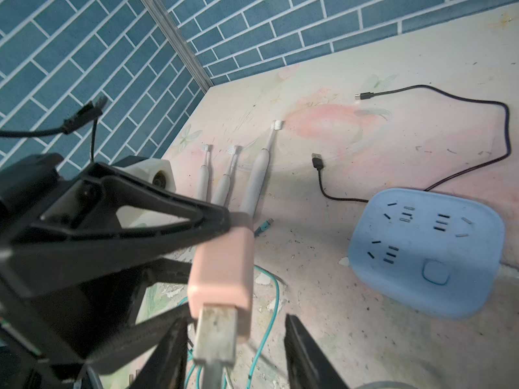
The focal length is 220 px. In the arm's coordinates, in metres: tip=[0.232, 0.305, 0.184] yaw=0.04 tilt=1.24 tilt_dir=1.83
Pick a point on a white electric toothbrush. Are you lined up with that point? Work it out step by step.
White electric toothbrush: pixel (259, 166)
Spot straight below the gripper: (232, 326)
Gap right in the picture: about -0.039 m, after correcting for the viewing angle (in raw pixels, the point is right of the landing spot)
Gap up in the picture: about 0.270 m
Picture right, in the arm's axes = (cos(yaw), sin(yaw)) = (cos(0.04), sin(0.04)) = (0.999, 0.040)
Picture up, in the arm's axes = (-sin(yaw), cos(yaw)) = (-0.040, 0.999)
Move = gap right * picture right + gap up * picture up = -0.039 * (0.999, 0.040) + 0.270 * (-0.040, 0.999) = (-0.050, 0.268) m
Target = tip + move = (0.232, 0.305) + (-0.050, 0.268) = (0.182, 0.573) m
Distance to move = sqrt((-0.050)^2 + 0.268^2) = 0.273 m
Lined up (within 0.02 m)? 0.273 >= 0.02, so no
